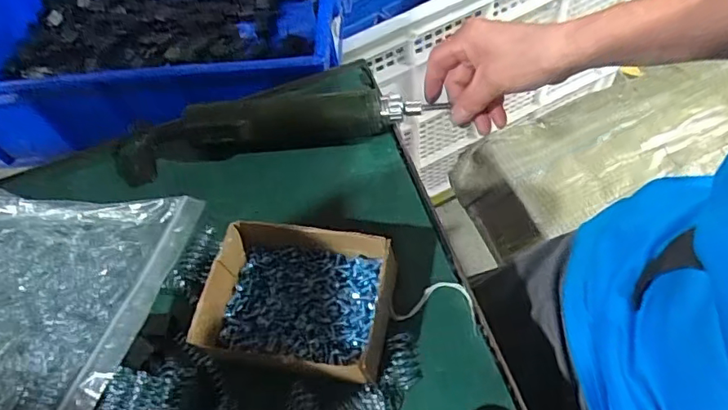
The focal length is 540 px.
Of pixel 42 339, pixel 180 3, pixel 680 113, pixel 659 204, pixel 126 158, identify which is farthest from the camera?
pixel 180 3

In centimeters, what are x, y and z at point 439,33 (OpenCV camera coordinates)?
(11.2, -25.4, 79.9)

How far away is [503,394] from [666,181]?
8.90 inches

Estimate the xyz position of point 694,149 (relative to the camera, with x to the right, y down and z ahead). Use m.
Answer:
(0.374, -0.062, 0.611)

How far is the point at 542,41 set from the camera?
414 millimetres

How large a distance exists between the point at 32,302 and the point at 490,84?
38.5cm

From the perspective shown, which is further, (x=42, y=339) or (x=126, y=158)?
(x=126, y=158)

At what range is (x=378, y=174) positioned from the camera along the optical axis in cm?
48.3

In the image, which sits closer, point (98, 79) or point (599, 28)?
point (599, 28)

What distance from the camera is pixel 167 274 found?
43.2cm

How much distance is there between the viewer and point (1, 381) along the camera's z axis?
1.212ft

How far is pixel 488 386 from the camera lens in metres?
0.381

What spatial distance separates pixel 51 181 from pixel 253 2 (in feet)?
1.186

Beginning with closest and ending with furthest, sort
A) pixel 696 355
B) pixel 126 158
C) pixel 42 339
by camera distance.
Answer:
pixel 696 355, pixel 42 339, pixel 126 158

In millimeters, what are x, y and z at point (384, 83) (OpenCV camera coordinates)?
(32, -185, 823)

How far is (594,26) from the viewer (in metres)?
0.401

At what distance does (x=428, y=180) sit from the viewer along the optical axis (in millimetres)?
1141

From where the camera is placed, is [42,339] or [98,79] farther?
[98,79]

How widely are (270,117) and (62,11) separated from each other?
0.398 m

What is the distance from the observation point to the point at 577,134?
2.120 feet

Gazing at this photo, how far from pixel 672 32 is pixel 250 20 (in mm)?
511

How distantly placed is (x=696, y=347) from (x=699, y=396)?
29 millimetres

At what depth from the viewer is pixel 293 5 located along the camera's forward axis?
0.733m
